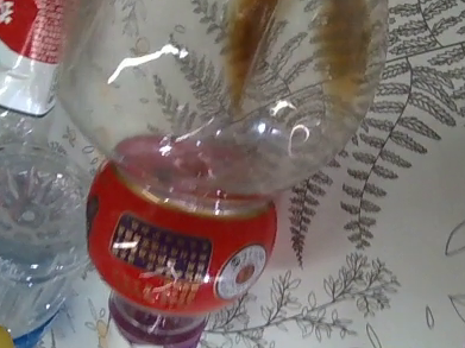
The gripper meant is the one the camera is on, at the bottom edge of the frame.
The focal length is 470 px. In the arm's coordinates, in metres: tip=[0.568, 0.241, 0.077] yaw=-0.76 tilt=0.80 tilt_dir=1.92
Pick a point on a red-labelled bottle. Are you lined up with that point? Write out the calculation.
Red-labelled bottle: at (181, 242)
Spot straight below the gripper: (368, 276)
Offset right in the image ~ -0.026 m
Offset up in the image ~ 0.016 m
Image right, in the arm's axes = (cos(yaw), sin(yaw)) = (cos(-0.76), sin(-0.76)) = (0.725, -0.689)
Image up, in the arm's axes = (-sin(yaw), cos(yaw)) = (0.689, 0.725)
Move = offset right * image right + offset up * image up = -0.026 * (0.725, -0.689) + 0.016 * (0.689, 0.725) = (-0.008, 0.030) m
Target = tip + move = (0.568, 0.241) + (-0.008, 0.030) = (0.560, 0.271) m
Length of the move = sqrt((-0.008)**2 + 0.030**2) = 0.031 m
Lined up (within 0.02 m)? 0.031 >= 0.02, so no
